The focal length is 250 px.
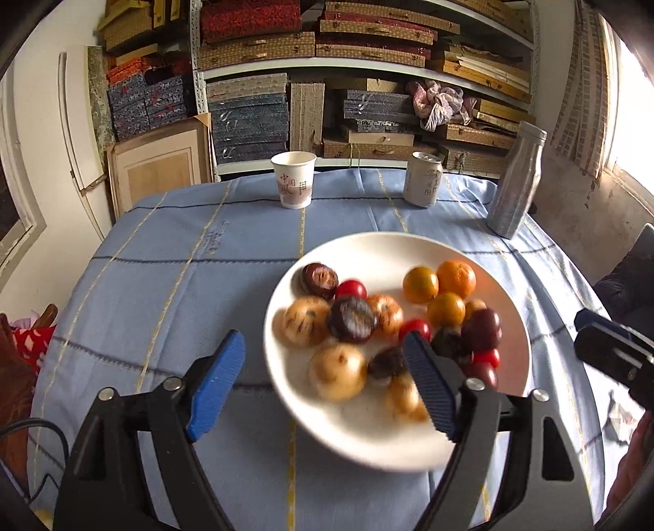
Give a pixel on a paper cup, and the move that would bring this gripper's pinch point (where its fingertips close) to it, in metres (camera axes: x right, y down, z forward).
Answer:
[294,178], offset (-0.045, -0.175, 0.240)

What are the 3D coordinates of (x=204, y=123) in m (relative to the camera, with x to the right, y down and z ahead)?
(-0.547, -0.673, 0.928)

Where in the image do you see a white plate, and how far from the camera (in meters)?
[339,425], 0.156 meters

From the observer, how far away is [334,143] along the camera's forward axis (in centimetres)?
114.0

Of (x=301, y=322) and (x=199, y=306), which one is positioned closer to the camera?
(x=301, y=322)

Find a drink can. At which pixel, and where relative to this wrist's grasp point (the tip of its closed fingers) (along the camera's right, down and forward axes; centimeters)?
[422, 178], offset (16.9, -18.9, 25.3)

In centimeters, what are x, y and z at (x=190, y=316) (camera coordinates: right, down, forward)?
(-14.7, 5.2, 24.7)

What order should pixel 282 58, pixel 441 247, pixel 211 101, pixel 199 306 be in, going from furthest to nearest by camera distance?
pixel 211 101, pixel 282 58, pixel 441 247, pixel 199 306

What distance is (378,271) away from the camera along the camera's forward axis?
0.28m

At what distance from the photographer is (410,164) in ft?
1.27

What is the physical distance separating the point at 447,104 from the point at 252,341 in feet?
4.34

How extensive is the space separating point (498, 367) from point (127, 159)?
1545 mm

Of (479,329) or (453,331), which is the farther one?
(453,331)

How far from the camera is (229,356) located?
0.10 meters

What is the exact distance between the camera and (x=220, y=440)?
0.514ft

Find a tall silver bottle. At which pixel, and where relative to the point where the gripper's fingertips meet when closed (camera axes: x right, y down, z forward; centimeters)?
(516, 179), offset (32.0, -18.3, 17.4)

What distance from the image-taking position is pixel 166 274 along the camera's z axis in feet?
0.96

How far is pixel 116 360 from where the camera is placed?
193 mm

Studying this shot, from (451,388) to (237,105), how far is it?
1305 millimetres

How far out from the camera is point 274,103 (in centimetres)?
99.4

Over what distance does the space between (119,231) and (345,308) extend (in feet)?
1.51
